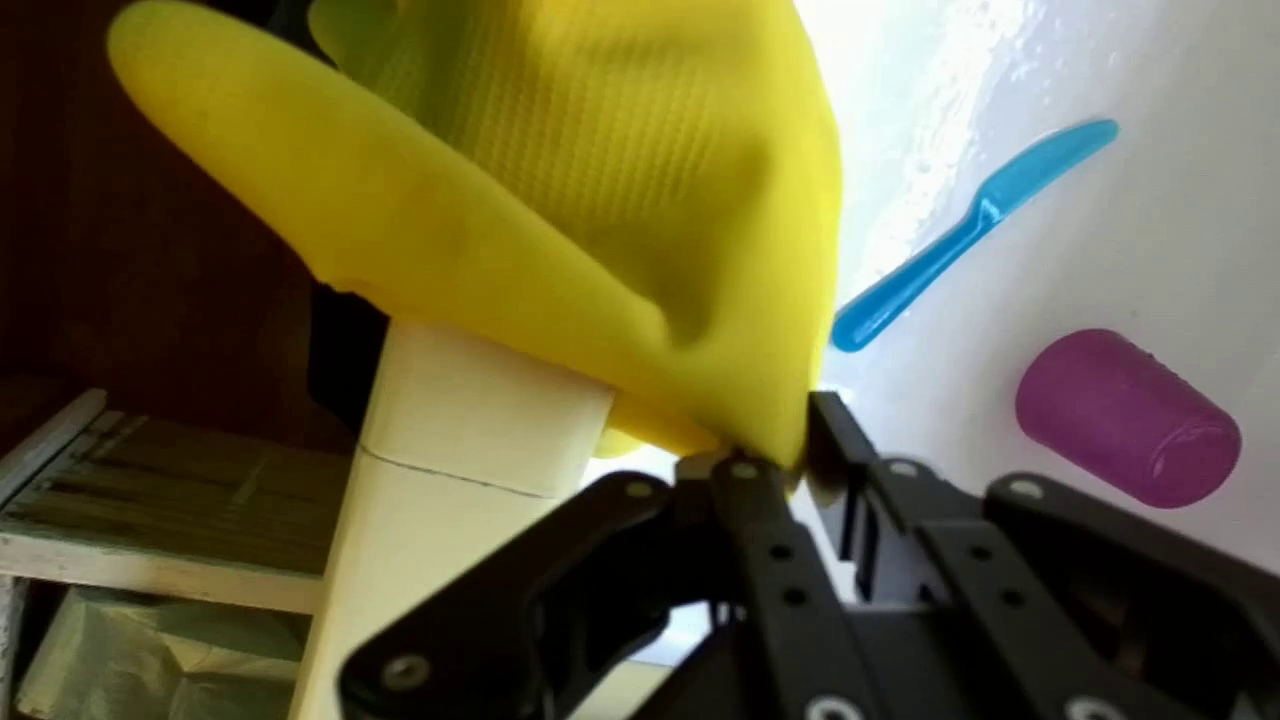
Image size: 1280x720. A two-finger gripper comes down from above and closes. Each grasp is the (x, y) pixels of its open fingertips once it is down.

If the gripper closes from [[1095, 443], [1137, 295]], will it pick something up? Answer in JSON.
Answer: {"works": false, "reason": "finger_hits_object"}

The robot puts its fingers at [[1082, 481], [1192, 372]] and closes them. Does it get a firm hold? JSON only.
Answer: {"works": true}

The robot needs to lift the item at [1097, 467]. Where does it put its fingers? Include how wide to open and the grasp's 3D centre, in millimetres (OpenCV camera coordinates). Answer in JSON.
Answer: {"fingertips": [[1082, 492], [1195, 362]], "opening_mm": 84, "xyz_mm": [252, 34, 377]}

